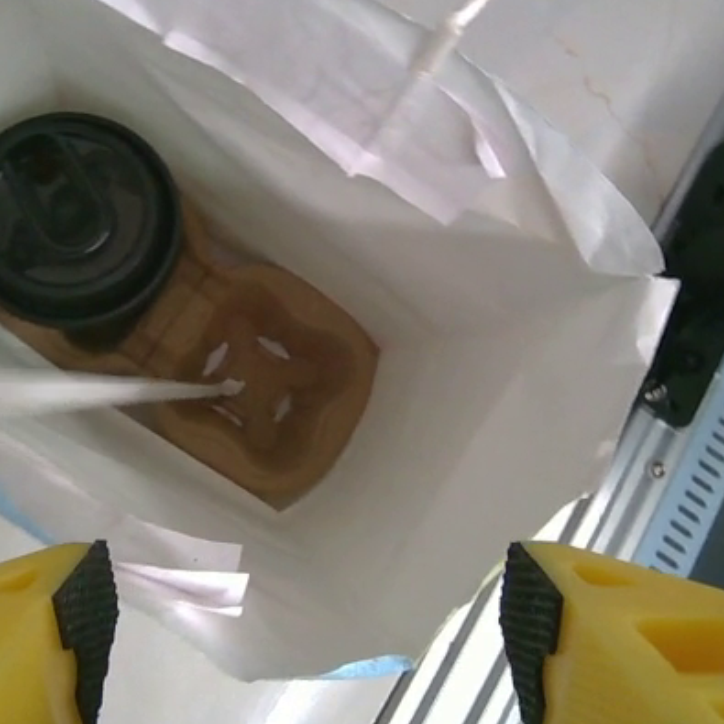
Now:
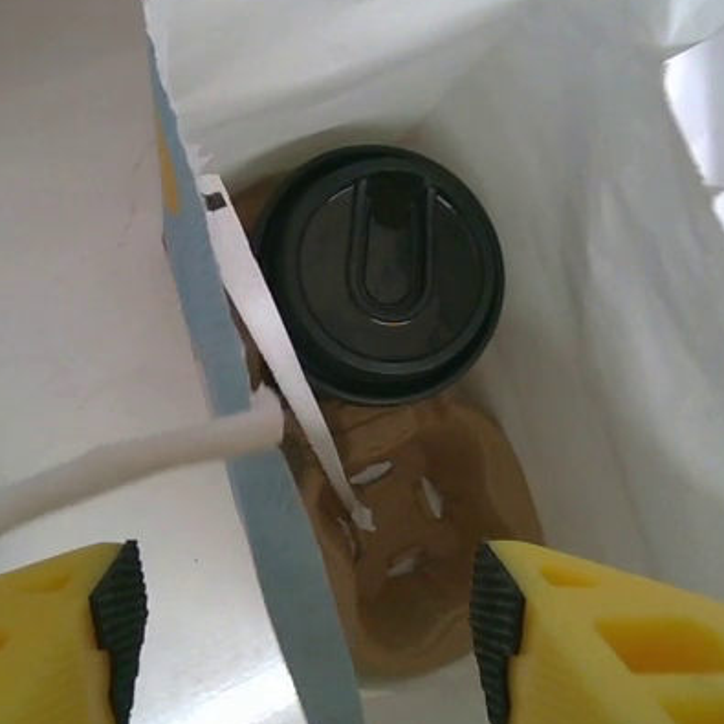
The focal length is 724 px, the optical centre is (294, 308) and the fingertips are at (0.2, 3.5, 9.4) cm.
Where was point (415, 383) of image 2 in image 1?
[146, 275]
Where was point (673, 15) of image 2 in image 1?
out of view
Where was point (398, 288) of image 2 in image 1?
[85, 219]
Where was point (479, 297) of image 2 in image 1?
[141, 182]
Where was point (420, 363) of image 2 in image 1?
[133, 260]
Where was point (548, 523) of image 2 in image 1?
[350, 309]
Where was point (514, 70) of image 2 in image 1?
[53, 16]
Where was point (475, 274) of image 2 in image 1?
[129, 169]
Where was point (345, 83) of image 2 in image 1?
out of view
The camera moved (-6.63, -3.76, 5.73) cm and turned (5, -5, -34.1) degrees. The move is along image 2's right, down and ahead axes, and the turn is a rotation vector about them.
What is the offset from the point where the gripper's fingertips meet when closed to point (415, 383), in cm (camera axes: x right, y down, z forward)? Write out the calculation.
Same point in image 1: (146, 275)
Lens distortion: small
With the camera's turn undone = (146, 275) rotated by (-5, 5, 34.1) degrees = (233, 277)
Shift in x = 233 − 415 = -182 px
Pixels from centre = 233 − 294 = -61 px
Depth = (focal length × move right − pixels from centre × move ahead) / shift = (724 × (-6.63) − (-61) × 5.73) / (-182) = (-4800.12 − (-349.53)) / (-182) = -4450.59 / (-182) = 24.5 cm
Right of the camera = (x − centre x) × depth / focal length = (415 − 294) × 24.5 / 724 = 4.1 cm
Down from the camera = (y − centre y) × depth / focal length = (383 − 308) × 24.5 / 724 = 2.5 cm
From the fingertips = (right, down, depth) − fingertips = (4.1, 2.5, 24.5) − (0.2, 3.5, 9.4) = (3.9, -1.0, 15.1) cm
Between the fingers? no
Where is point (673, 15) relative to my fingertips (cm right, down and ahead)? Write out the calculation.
Same point in image 1: out of view, so can't triangulate
Depth ≈ 15.4 cm
Right of the camera ≈ 8.2 cm
Down from the camera ≈ -6.3 cm
From the fingertips = (right, down, depth) − fingertips = (8.2, -6.3, 15.4) − (0.2, 3.5, 9.4) = (8.0, -9.8, 6.0) cm
Between the fingers? no
